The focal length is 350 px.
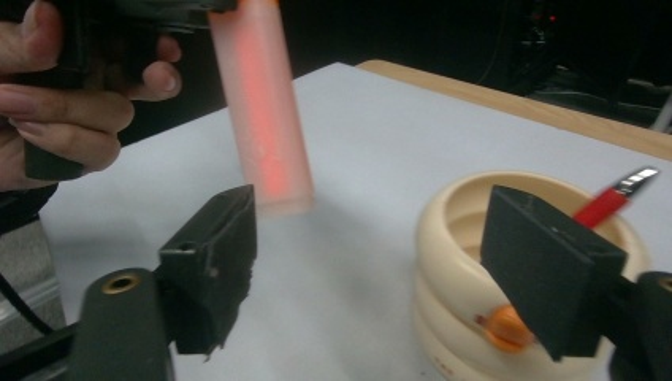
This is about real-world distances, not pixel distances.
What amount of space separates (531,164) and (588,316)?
1.084ft

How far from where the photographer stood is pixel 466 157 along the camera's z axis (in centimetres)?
37.6

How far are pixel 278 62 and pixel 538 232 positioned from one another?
0.104 m

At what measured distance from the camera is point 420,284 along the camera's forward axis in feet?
0.633

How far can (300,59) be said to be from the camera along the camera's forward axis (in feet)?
2.855

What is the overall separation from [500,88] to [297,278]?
1590mm

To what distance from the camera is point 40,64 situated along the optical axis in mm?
141

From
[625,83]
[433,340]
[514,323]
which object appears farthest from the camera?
[625,83]

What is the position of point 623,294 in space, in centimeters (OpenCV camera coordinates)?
(5.5, 2.0, 6.5)

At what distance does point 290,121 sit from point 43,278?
150.1cm

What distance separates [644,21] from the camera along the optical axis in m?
1.274

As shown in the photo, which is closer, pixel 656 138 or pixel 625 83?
pixel 656 138

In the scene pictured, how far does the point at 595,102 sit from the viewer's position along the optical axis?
1623 mm

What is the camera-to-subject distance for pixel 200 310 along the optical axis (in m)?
0.067

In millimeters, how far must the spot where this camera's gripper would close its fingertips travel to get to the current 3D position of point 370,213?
213

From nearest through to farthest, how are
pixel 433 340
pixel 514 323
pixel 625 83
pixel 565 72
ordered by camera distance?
pixel 514 323
pixel 433 340
pixel 625 83
pixel 565 72

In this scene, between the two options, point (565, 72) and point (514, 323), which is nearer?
point (514, 323)

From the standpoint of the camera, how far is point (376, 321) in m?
0.239

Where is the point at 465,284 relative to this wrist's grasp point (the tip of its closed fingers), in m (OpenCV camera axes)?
(0.047, 0.034, 0.035)

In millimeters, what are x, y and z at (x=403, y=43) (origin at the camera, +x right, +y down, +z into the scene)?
(326, -702, 1651)

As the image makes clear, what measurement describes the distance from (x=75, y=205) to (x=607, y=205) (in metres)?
0.471

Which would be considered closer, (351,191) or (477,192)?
(477,192)

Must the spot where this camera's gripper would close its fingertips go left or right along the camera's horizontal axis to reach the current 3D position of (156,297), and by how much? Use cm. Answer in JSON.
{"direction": "left", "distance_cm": 3.9}

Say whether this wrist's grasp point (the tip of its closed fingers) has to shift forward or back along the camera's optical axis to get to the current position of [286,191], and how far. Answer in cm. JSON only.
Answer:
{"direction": "forward", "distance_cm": 2.0}

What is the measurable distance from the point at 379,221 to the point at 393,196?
38 mm

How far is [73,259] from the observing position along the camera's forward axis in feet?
1.032

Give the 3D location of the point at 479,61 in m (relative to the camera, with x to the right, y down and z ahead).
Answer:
(0.617, -0.553, 1.472)
